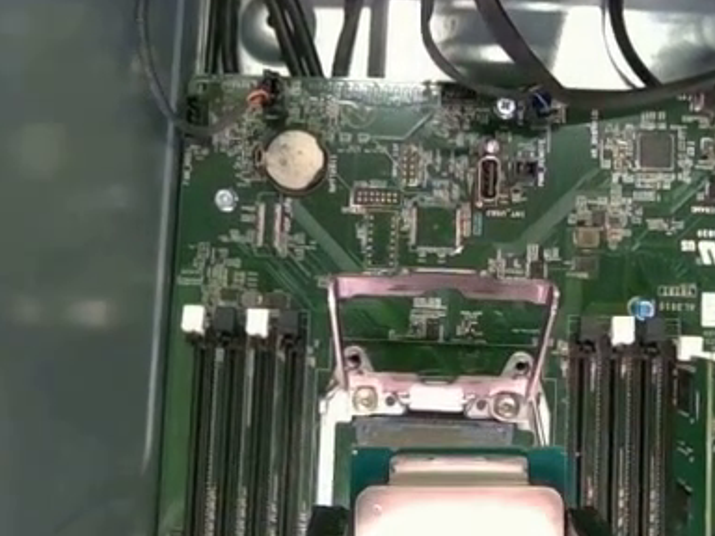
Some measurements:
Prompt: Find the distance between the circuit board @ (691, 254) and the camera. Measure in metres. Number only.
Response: 0.241

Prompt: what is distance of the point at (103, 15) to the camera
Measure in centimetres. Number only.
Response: 19.1

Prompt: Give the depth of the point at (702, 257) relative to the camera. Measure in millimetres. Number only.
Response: 240

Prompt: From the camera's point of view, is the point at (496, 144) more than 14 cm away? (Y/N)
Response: Y.

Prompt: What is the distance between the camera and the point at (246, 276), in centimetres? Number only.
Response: 25.5

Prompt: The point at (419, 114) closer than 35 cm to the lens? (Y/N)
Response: Y.

